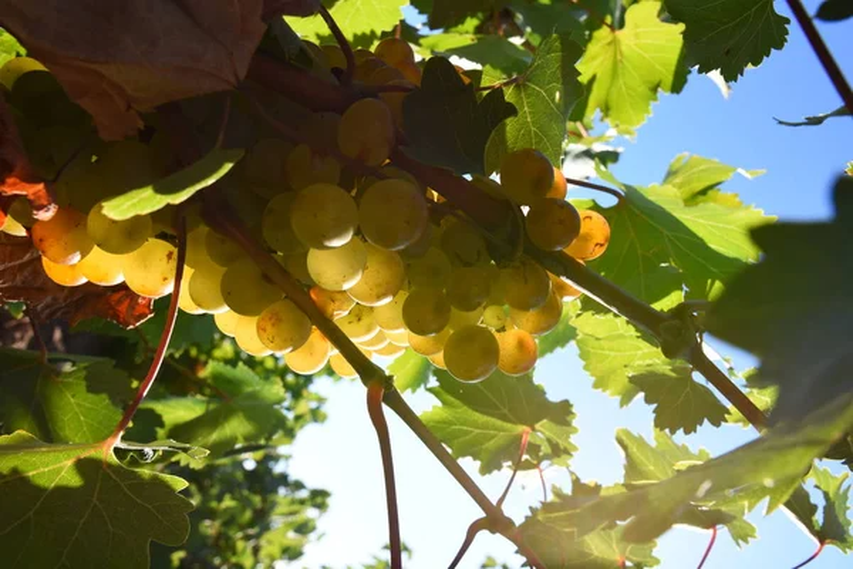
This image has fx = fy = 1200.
Looking at the picture, what's the actual width of the yellow grape seen at (367, 131)? I need it in cm. Digits only.
1.6
Can I get the width of the green grape seen at (393, 214)? I need it in cm. Digits only.
1.7
which of the grape leaf seen at (499, 420) and the green grape seen at (393, 214) does the camera see from farther away
grape leaf
